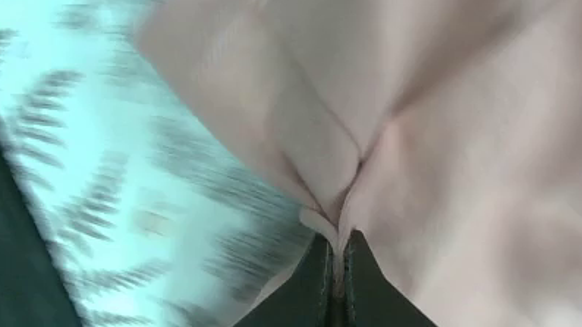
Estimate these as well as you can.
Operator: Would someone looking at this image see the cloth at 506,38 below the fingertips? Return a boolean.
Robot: False.
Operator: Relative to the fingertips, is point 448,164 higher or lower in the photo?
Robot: Point 448,164 is higher in the photo.
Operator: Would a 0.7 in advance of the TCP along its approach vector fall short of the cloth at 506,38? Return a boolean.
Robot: true
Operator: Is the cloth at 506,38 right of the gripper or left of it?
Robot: Right, that's it.
